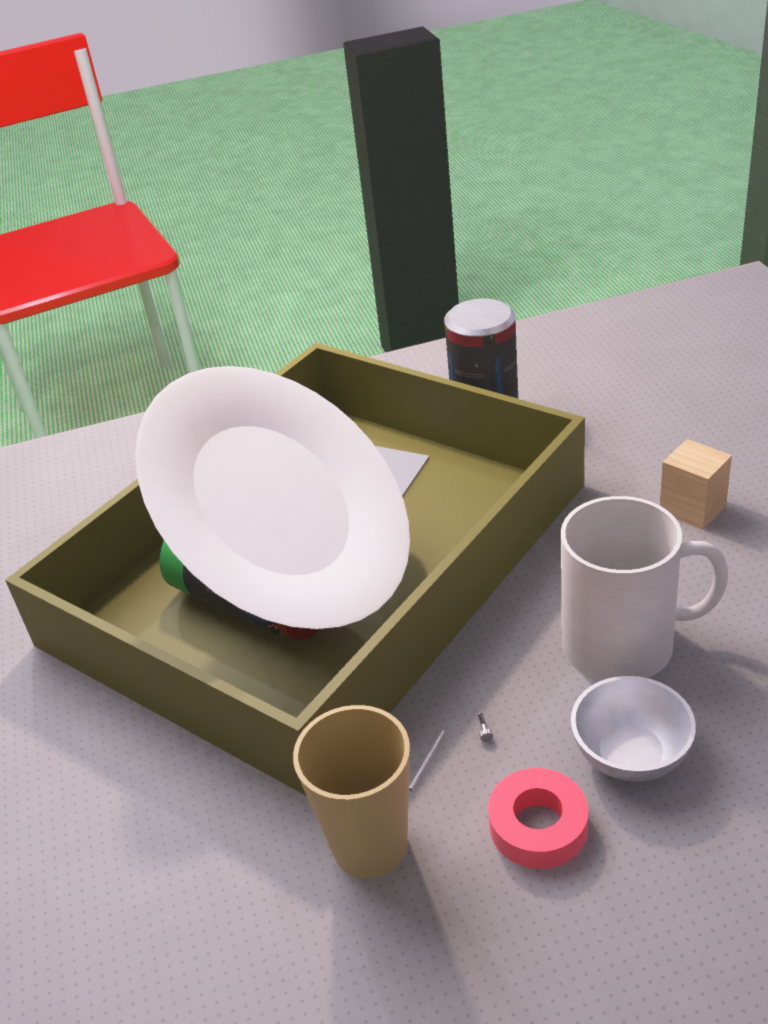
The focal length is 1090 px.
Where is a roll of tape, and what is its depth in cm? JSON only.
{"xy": [538, 841], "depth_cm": 69.0}
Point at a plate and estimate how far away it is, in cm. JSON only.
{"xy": [272, 497], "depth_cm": 85.4}
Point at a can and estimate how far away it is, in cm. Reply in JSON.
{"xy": [483, 345], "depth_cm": 99.7}
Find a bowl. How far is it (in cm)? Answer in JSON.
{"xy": [633, 727], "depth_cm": 77.1}
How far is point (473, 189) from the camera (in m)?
3.635
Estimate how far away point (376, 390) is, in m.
1.075
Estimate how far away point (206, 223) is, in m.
3.655
